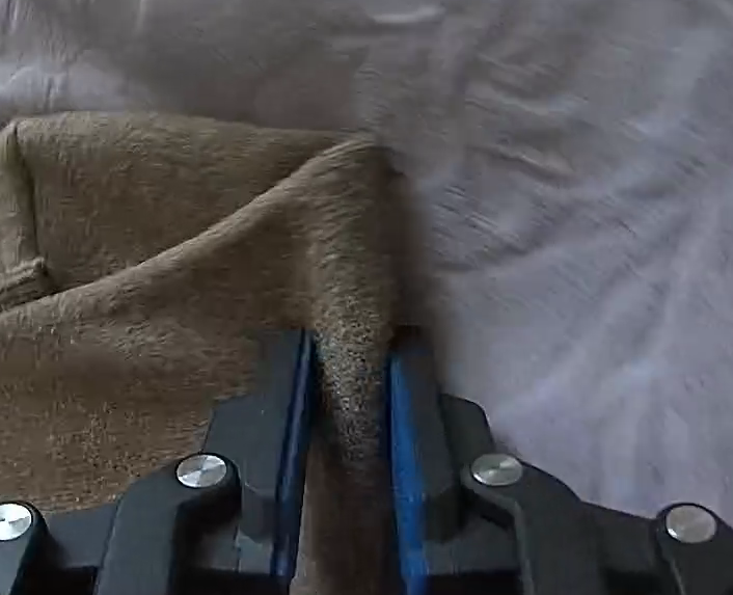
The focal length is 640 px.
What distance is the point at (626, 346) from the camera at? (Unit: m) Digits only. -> 0.10
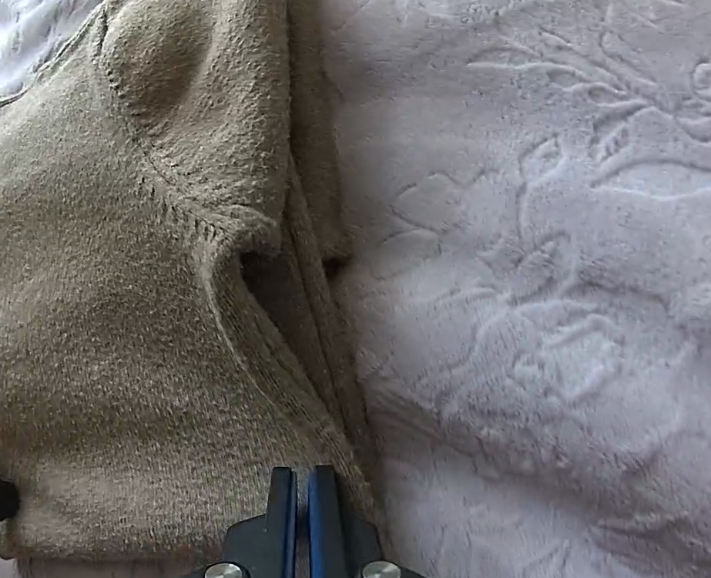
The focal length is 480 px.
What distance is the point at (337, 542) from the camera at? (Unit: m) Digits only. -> 0.08
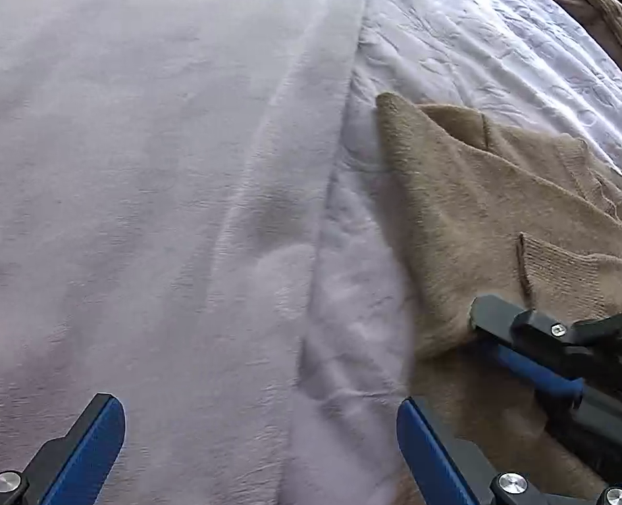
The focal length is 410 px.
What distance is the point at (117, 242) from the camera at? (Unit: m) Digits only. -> 0.16
